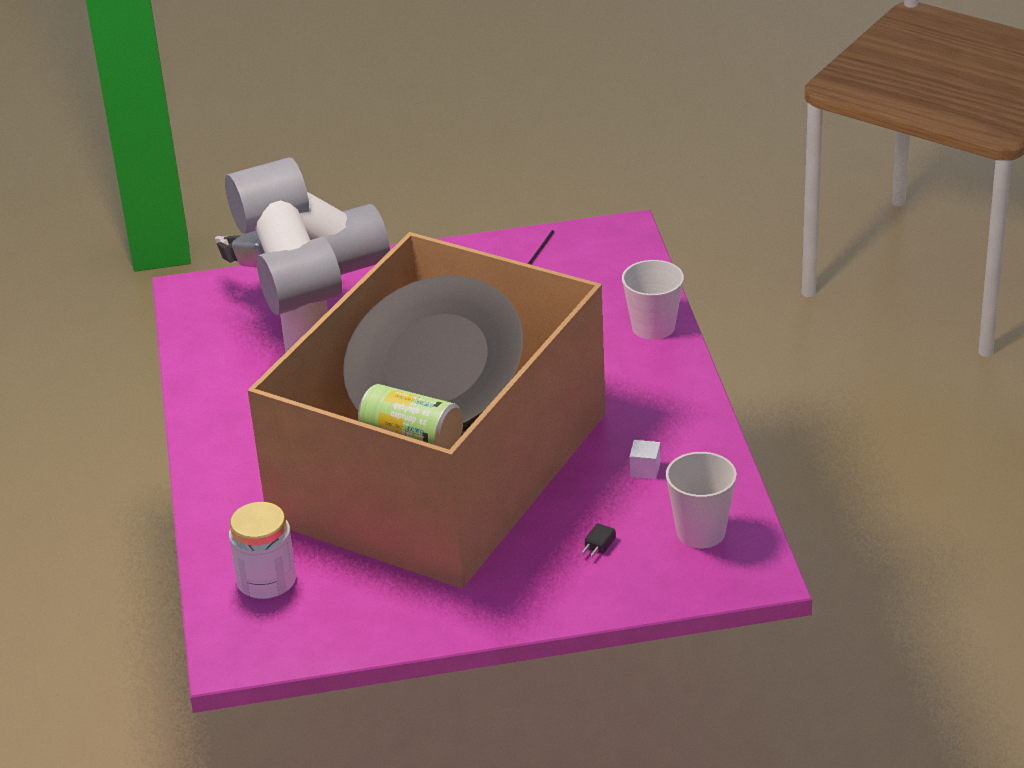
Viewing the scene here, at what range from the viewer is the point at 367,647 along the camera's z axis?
288.5 centimetres

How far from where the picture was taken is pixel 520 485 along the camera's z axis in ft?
9.973

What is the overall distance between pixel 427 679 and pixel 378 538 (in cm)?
82.6

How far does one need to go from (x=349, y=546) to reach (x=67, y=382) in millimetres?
1582

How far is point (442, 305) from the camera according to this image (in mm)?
3106

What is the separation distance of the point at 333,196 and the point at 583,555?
6.889ft

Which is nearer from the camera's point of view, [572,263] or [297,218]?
[297,218]

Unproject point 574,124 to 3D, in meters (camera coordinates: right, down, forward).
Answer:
(0.138, -0.572, 5.131)

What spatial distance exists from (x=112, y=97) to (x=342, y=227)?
1.388m

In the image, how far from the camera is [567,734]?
3654 mm

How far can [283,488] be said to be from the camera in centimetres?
302.9

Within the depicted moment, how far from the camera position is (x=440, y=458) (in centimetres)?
284.4

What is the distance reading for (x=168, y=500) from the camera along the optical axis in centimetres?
416.2

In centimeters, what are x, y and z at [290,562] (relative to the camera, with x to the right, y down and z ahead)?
(-28.1, 22.7, 295.5)

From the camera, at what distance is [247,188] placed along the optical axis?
10.474 ft

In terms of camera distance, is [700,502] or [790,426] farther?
[790,426]

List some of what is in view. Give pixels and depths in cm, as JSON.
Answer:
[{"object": "plate", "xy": [437, 343], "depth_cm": 307.9}, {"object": "jar", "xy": [262, 550], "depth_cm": 291.0}]

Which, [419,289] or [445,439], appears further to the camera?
[419,289]
